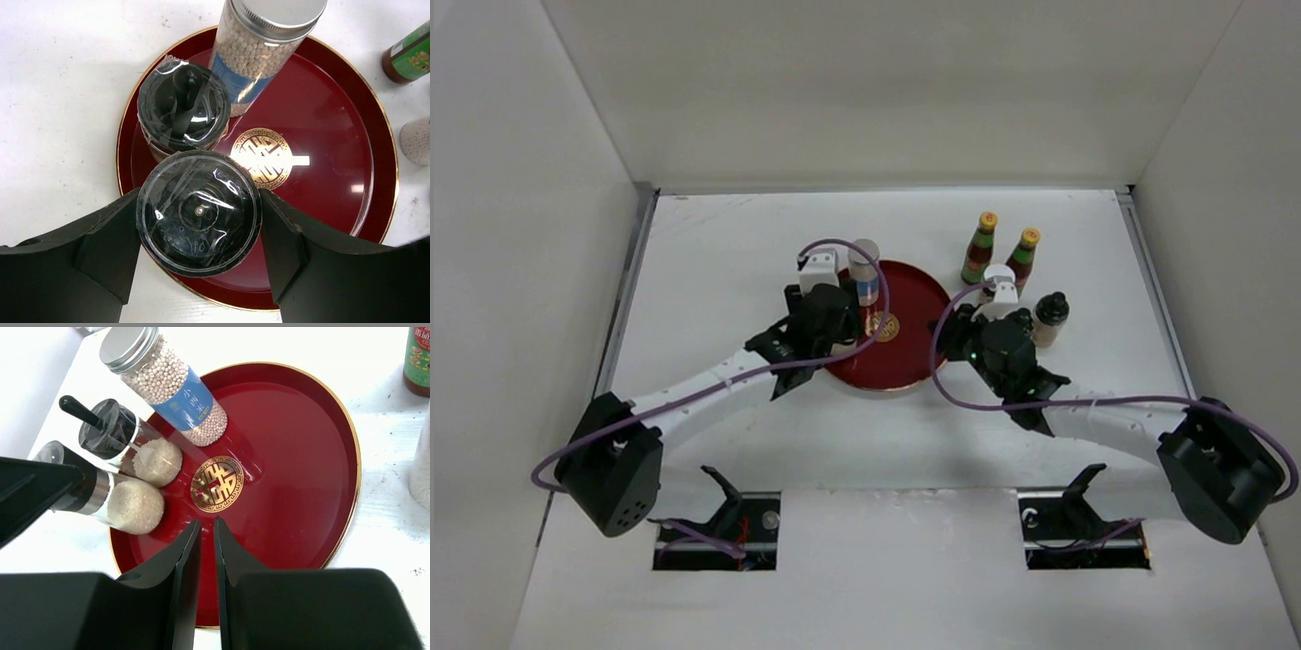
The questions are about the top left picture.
Query: Compute the depth of the red tray @ 336,168 in camera coordinates. Answer in a sentence.
Result: That's 30.2 centimetres.
Query: Give the 3D distance separating the red tray @ 336,168 and the dark-capped jar @ 198,202. Tell me briefly.
Result: Looks like 23.0 centimetres.
Query: Does the dark-capped jar @ 198,202 measure less than 3.8 centimetres from side to side?
Result: No
Query: depth of the dark-capped jar @ 198,202
Tell me briefly.
Result: 13.1 centimetres from the camera.
